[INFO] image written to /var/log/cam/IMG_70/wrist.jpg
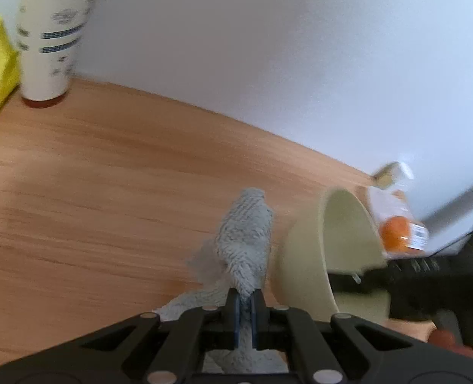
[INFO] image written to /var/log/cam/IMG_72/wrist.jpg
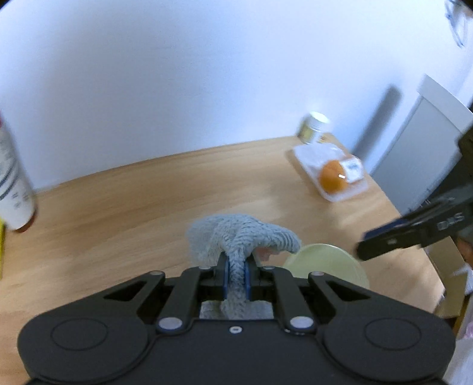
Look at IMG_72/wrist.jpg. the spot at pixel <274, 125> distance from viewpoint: 43.0 centimetres
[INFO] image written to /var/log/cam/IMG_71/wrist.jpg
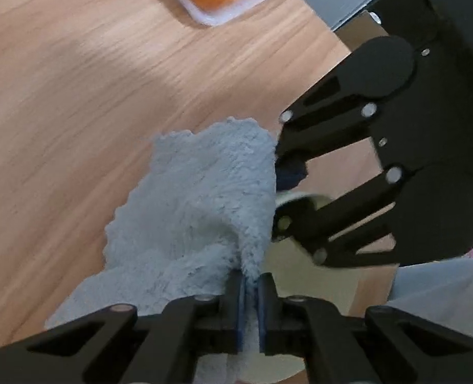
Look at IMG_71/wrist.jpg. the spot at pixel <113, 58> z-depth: 26.6 centimetres
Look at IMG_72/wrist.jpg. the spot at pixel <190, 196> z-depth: 32.5 centimetres
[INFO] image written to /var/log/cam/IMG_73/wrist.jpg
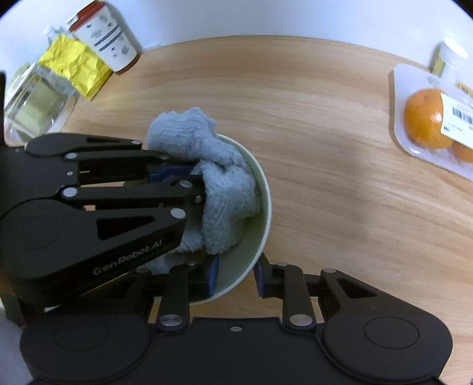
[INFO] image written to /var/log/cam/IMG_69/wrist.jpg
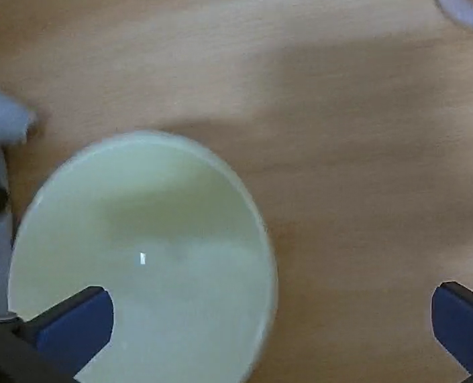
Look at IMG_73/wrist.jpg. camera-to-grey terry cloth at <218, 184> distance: 12.3 centimetres
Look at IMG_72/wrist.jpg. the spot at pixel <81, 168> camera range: 28.9 centimetres
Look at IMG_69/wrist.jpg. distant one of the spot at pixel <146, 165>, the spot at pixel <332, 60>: The spot at pixel <332, 60>
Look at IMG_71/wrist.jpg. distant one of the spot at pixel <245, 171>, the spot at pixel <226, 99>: The spot at pixel <226, 99>
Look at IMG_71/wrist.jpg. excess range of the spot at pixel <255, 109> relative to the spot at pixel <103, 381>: 26.0 centimetres
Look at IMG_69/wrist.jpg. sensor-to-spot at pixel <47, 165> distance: 29.4 centimetres
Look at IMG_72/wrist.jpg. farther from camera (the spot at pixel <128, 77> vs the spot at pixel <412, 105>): The spot at pixel <412, 105>
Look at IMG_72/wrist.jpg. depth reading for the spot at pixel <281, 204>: 34.9 centimetres
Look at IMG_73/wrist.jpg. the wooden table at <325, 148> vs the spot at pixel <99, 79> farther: The spot at pixel <99, 79>
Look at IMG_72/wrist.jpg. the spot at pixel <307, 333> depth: 5.1 centimetres
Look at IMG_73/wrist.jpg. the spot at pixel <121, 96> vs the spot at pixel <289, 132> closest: The spot at pixel <289, 132>
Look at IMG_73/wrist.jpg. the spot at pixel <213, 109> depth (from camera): 24.5 centimetres
